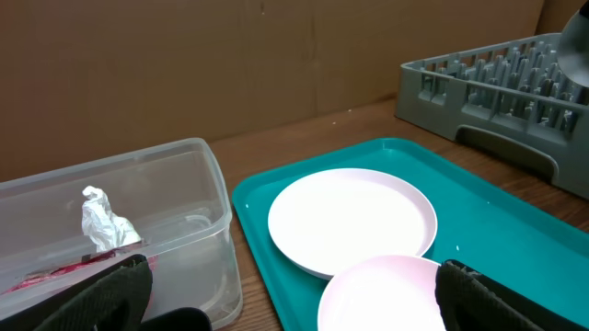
The scene depth at the round white plate @ [351, 215] is 360 mm.
The side-to-side move that centers the gripper on the round white plate @ [351, 215] is 67 mm right.
